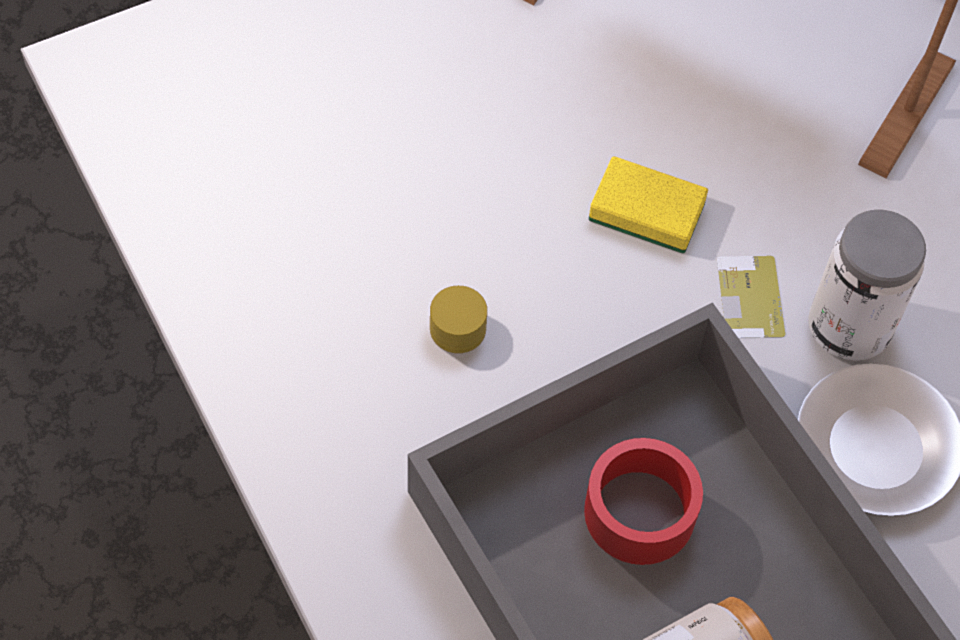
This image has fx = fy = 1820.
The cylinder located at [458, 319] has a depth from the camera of 5.3 feet.
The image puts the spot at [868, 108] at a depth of 5.8 feet.
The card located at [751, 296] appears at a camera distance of 5.5 feet.
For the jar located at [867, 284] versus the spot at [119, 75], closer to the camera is the jar located at [867, 284].
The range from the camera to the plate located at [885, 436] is 5.2 feet.
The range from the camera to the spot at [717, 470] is 5.2 feet.
